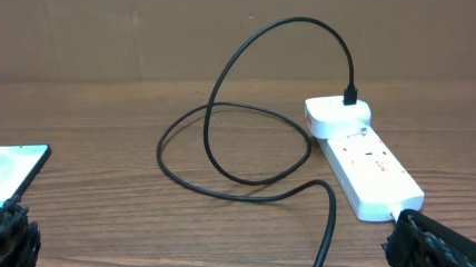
The distance from the fingertips to the phone is 39.5 cm.
